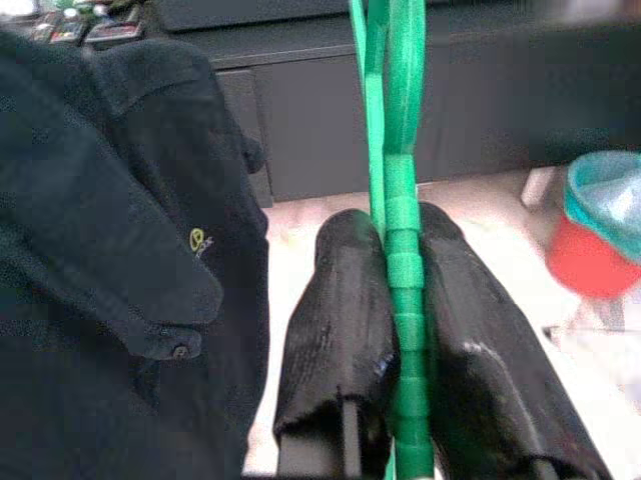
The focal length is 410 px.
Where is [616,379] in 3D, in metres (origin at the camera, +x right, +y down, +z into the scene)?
(0.620, 0.304, 0.850)

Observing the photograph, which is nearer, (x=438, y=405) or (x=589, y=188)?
(x=438, y=405)

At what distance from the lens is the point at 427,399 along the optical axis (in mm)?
64

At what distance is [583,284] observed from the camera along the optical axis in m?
0.91

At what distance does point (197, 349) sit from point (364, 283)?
205mm

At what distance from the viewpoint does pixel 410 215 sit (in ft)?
0.25

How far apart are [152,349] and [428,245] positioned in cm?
18.1

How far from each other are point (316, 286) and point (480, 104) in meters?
0.86

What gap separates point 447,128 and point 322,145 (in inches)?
10.32

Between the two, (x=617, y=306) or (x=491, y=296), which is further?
(x=617, y=306)

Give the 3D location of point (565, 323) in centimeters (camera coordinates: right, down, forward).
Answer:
(57.0, 20.6, 94.5)

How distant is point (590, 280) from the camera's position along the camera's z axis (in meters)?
0.89

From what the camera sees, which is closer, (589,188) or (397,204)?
(397,204)

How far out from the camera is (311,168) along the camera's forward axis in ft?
2.81

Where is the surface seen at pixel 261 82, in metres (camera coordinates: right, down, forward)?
(-0.108, -0.276, 0.728)

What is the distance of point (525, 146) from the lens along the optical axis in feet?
2.93

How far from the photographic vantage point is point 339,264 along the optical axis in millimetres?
68

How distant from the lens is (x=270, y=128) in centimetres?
78.7

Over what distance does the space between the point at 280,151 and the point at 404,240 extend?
0.77 m

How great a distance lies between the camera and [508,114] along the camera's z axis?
0.84 metres
